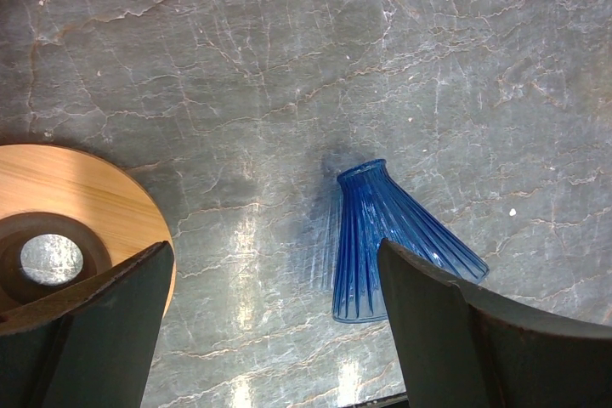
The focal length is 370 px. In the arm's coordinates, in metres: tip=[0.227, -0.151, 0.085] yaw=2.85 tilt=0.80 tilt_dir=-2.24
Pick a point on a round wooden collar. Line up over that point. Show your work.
Round wooden collar: pixel (2, 183)
Spot straight below the gripper: (230, 217)
Error right in the image ≈ -0.105 m
Error up in the image ≈ 0.027 m
Image right, in the arm's axes = (cos(yaw), sin(yaw)) = (cos(2.85), sin(2.85)) = (-0.958, 0.287)
Image up, in the arm's axes = (-sin(yaw), cos(yaw)) = (-0.287, -0.958)
Move = error right × image right + error up × image up = -0.105 × (-0.958, 0.287) + 0.027 × (-0.287, -0.958) = (0.093, -0.056) m
Target = tip + move = (0.227, -0.151) + (0.093, -0.056) = (0.320, -0.207) m
Distance to move = √(0.093² + (-0.056)²) = 0.109 m
Lined up already (within 0.02 m)? 0.109 ≥ 0.02, so no
